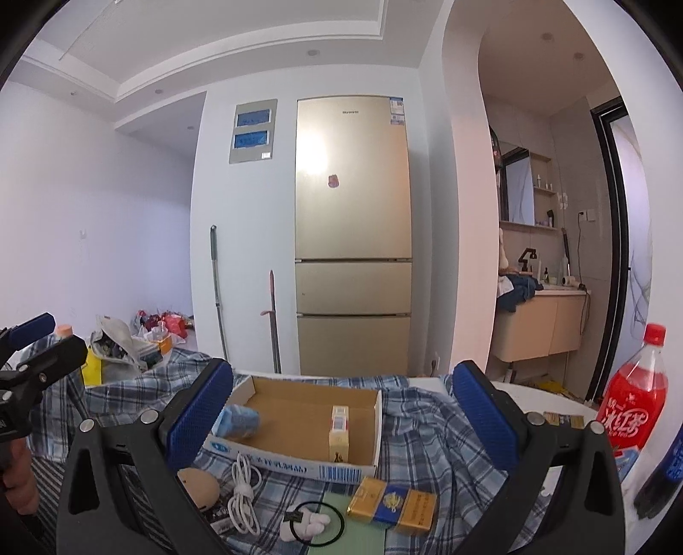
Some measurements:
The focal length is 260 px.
### Guess how far the spot at pixel (427, 384) is from the lens. Report lengths in feet. Use a full sentence.
The distance between the camera and the spot at pixel (427, 384) comes out to 1.7 ft.

### Roughly how far is the spot at pixel (238, 150) from the spot at pixel (427, 384) in the actual scene? Report lengths in feet. Use a full sentence.
The vector from the spot at pixel (238, 150) to the spot at pixel (427, 384) has a length of 6.1 ft.

### What is the distance between the camera and the spot at pixel (270, 165)? Report lengths in feet. Use a full sentence.
As far as I can tell, the spot at pixel (270, 165) is 5.3 ft from the camera.

### Please determine whether the spot at pixel (413, 418) is closer to the camera than the spot at pixel (540, 233). Yes or no?
Yes.

### Tell me the distance between the spot at pixel (512, 276) and the spot at pixel (540, 233). Report lengths in feet. Use a full sentence.
The estimated distance from the spot at pixel (540, 233) to the spot at pixel (512, 276) is 2.4 ft.

